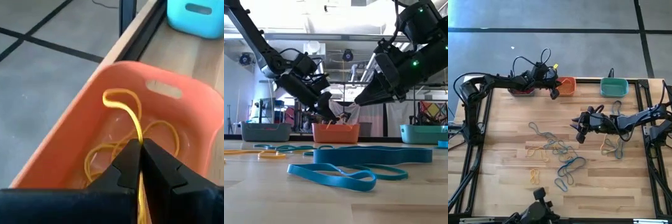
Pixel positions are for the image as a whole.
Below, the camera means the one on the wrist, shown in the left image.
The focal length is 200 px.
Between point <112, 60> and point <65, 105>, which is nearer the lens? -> Point <112, 60>
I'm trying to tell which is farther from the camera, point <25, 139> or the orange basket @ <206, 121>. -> Point <25, 139>
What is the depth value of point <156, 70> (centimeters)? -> ~16.5 cm
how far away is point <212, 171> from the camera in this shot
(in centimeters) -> ~17.2 cm
